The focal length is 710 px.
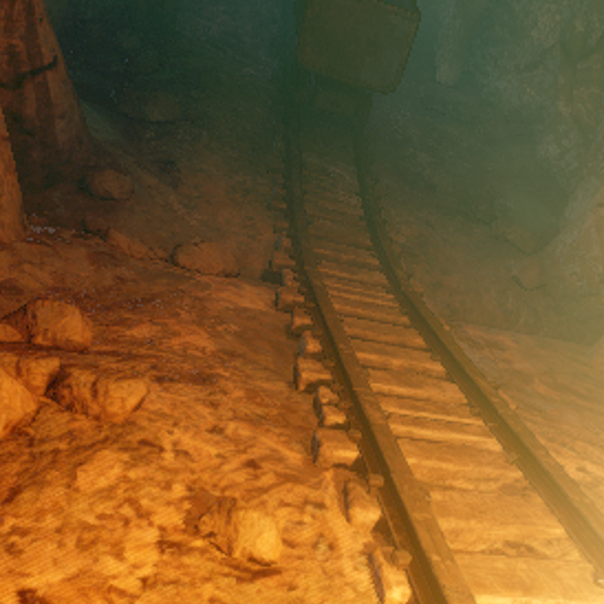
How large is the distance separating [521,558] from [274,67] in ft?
25.7

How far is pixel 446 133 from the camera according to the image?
8913 mm

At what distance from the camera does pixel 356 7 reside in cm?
677

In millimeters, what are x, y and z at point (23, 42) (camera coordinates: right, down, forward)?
(-1714, -1588, 5096)

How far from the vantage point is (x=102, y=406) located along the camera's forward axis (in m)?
2.45

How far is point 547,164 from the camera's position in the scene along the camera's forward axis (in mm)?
8858

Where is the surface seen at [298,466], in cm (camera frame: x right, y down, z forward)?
(0, 63, 265)

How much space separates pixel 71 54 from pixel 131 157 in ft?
7.02

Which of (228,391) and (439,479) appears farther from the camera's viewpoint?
(228,391)

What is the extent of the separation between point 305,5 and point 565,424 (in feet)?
15.9

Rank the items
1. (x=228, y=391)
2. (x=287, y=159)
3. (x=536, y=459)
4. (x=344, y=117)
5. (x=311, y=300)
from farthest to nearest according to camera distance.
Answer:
(x=344, y=117) → (x=287, y=159) → (x=311, y=300) → (x=228, y=391) → (x=536, y=459)

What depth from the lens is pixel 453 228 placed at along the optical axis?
701cm

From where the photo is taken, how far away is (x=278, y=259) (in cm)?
534

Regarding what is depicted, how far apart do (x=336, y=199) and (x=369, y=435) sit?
424 centimetres

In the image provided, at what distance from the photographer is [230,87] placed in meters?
7.97

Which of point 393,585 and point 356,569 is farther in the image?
point 356,569

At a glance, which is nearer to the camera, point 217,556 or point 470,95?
point 217,556

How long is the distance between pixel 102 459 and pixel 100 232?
285 cm

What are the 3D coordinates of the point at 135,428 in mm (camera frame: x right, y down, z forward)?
(-541, 441, 2432)

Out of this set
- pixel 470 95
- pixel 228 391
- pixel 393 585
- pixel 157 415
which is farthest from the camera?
pixel 470 95

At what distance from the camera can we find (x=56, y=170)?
5.60m

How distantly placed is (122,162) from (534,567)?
491cm

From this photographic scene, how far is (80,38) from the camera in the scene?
321 inches
